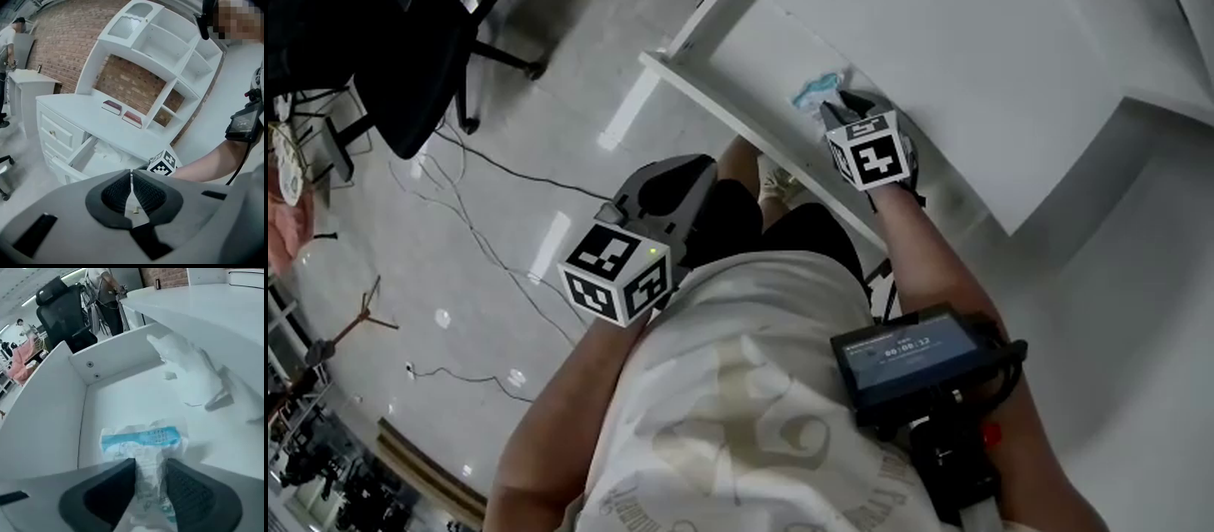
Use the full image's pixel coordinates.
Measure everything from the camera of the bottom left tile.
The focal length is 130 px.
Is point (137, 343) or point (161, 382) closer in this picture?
point (161, 382)

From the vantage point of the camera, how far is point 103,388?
0.917 feet

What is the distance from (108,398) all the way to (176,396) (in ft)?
0.434

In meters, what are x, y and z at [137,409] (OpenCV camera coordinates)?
(0.009, 0.015, 0.207)

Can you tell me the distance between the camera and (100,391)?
10.83 inches

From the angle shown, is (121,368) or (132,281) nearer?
(121,368)

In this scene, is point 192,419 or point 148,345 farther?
point 148,345

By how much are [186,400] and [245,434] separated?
0.095m

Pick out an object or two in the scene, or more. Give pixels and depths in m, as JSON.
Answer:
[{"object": "blue-and-white plastic packet", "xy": [144, 440], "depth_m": 0.115}, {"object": "crumpled white sheet", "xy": [192, 370], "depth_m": 0.179}, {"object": "open white desk drawer", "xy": [48, 422], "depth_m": 0.156}]

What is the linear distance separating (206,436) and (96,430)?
0.166 metres

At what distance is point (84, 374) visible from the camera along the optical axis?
0.920 ft

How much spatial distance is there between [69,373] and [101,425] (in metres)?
0.126

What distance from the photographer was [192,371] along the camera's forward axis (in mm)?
180

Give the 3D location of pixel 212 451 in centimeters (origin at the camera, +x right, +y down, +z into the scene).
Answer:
(9.1, 6.1, 12.1)

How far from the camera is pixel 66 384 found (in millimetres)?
223

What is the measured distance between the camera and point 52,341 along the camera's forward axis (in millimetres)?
1094

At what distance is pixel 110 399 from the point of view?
24.8 cm

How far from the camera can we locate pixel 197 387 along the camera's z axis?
0.168 metres
